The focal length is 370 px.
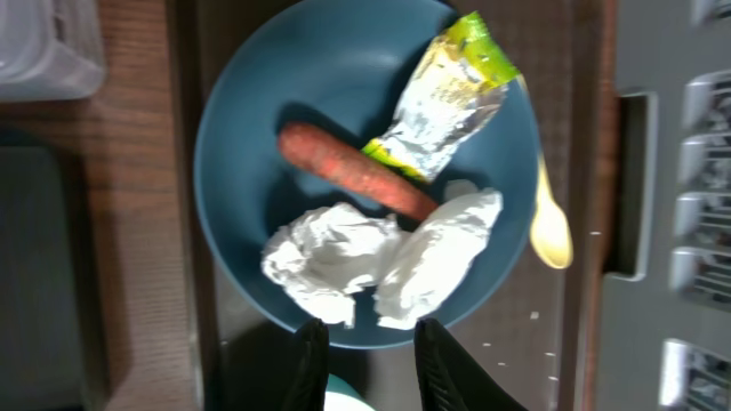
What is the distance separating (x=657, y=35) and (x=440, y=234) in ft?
0.76

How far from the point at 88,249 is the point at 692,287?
0.40m

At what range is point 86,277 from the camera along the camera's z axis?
8.18 inches

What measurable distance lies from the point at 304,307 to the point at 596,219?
0.26 m

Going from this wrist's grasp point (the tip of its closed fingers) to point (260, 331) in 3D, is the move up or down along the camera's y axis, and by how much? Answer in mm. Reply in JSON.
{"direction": "down", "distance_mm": 50}

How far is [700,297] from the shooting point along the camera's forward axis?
25.9cm

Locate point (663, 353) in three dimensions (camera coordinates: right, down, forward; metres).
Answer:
(0.225, 0.112, 0.280)

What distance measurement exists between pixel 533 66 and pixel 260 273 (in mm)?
247

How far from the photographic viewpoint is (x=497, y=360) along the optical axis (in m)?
0.30

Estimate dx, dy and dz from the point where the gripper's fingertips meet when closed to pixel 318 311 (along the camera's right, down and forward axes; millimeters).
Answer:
(-26, 24, 107)

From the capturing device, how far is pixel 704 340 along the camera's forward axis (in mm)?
255

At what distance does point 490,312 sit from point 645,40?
241 millimetres

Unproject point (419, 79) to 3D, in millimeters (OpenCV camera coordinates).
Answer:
(32, -79, 230)

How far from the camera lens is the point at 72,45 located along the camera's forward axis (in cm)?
16.3

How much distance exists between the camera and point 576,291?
311 millimetres

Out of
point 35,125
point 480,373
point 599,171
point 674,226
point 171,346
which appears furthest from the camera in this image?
point 599,171

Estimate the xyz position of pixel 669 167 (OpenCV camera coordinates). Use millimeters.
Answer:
(221, -29, 269)

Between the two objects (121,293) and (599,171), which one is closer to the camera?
(121,293)

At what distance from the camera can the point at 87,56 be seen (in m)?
0.18

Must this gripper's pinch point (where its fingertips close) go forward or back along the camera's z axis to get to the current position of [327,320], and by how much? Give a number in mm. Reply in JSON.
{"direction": "forward", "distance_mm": 111}

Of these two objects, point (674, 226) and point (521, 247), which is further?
point (674, 226)

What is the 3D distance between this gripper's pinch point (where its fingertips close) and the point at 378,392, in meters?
0.21

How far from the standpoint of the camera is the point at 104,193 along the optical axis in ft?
0.70

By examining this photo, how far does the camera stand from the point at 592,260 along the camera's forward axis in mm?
319

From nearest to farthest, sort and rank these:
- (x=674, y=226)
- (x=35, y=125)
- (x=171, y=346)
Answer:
(x=35, y=125)
(x=171, y=346)
(x=674, y=226)

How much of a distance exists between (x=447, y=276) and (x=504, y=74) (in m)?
0.12
